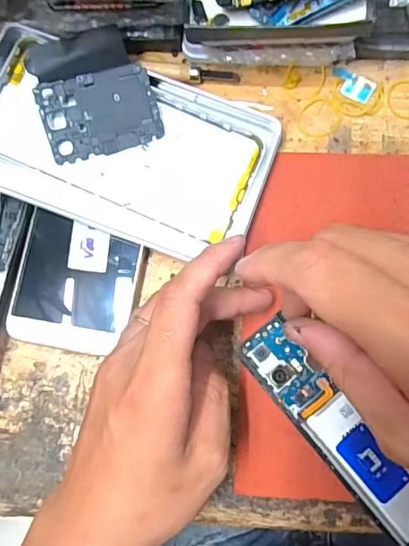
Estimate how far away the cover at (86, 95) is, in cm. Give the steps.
Edge pixels: (77, 34), (112, 154)
True size ≈ 7.5 cm
Size in the image = √((112 − 77)² + (154 − 34)²) = 125 px
Focal length ≈ 490 px
Distance = focal length × true size / size in the image = 490 × 7.5 / 125 = 29.4 cm
